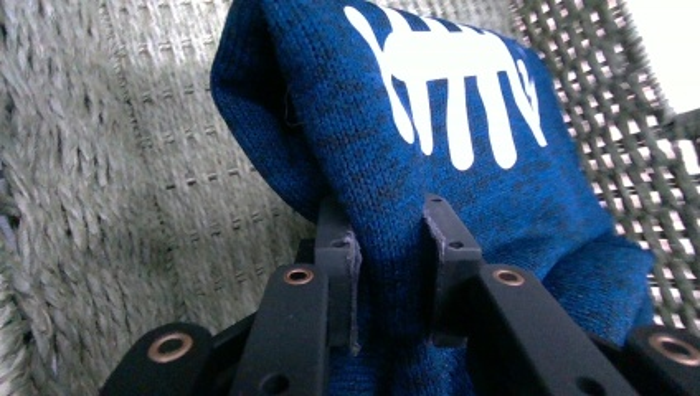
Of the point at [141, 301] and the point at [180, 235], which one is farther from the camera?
the point at [180, 235]
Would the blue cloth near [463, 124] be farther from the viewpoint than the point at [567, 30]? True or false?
false
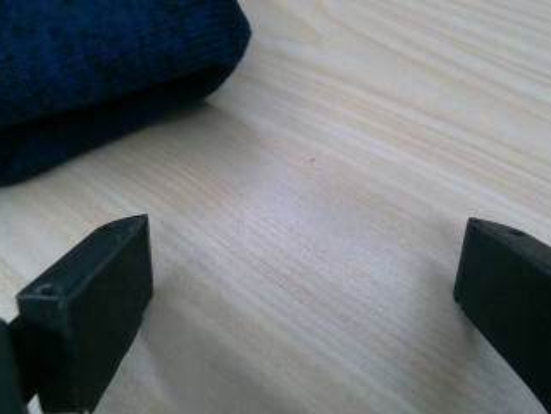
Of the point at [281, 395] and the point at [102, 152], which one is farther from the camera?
the point at [102, 152]
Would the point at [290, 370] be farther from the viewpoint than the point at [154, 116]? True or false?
false
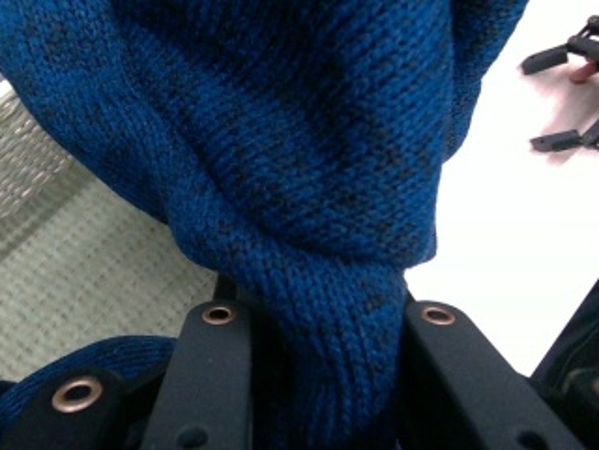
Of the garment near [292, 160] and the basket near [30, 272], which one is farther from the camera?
the basket
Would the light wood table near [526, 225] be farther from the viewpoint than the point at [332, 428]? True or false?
true
